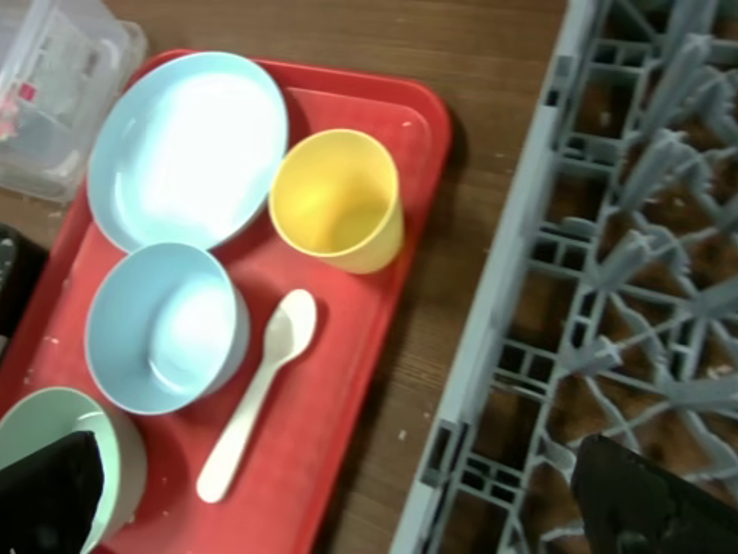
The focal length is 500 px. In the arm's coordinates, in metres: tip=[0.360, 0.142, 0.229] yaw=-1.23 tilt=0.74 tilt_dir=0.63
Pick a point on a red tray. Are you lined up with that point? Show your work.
Red tray: pixel (262, 522)
Going straight down, the gripper lands at: (434, 430)
Error right in the picture ≈ -0.114 m
Error up in the picture ≈ -0.059 m
Picture right, in the arm's axes = (cos(yaw), sin(yaw)) = (cos(-1.23), sin(-1.23)) = (0.334, -0.942)
Picture up, in the arm's axes = (-sin(yaw), cos(yaw)) = (0.942, 0.334)
Move = error right · picture right + error up · picture up = -0.114 · (0.334, -0.942) + (-0.059) · (0.942, 0.334) = (-0.094, 0.088) m
Target = tip + move = (0.360, 0.142) + (-0.094, 0.088) = (0.266, 0.230) m
Length of the move = √((-0.094)² + 0.088²) = 0.129 m
Lined up (within 0.02 m)? 0.129 ≥ 0.02, so no
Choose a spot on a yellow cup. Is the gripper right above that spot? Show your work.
Yellow cup: pixel (334, 205)
Going straight down, the gripper lands at: (434, 430)
Error right in the picture ≈ -0.059 m
Error up in the picture ≈ 0.146 m
Picture right, in the arm's axes = (cos(yaw), sin(yaw)) = (cos(-1.23), sin(-1.23)) = (0.334, -0.942)
Picture up, in the arm's axes = (-sin(yaw), cos(yaw)) = (0.942, 0.334)
Move = error right · picture right + error up · picture up = -0.059 · (0.334, -0.942) + 0.146 · (0.942, 0.334) = (0.118, 0.104) m
Target = tip + move = (0.360, 0.142) + (0.118, 0.104) = (0.478, 0.246) m
Length of the move = √(0.118² + 0.104²) = 0.157 m
Lined up (within 0.02 m)? 0.157 ≥ 0.02, so no
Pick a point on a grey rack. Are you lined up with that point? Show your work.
Grey rack: pixel (638, 46)
Going straight down, the gripper lands at: (434, 430)
Error right in the picture ≈ 0.143 m
Error up in the picture ≈ 0.239 m
Picture right, in the arm's axes = (cos(yaw), sin(yaw)) = (cos(-1.23), sin(-1.23)) = (0.334, -0.942)
Picture up, in the arm's axes = (-sin(yaw), cos(yaw)) = (0.942, 0.334)
Move = error right · picture right + error up · picture up = 0.143 · (0.334, -0.942) + 0.239 · (0.942, 0.334) = (0.273, -0.055) m
Target = tip + move = (0.360, 0.142) + (0.273, -0.055) = (0.633, 0.087) m
Length of the move = √(0.273² + (-0.055)²) = 0.278 m
Lined up (within 0.02 m)? 0.278 ≥ 0.02, so no
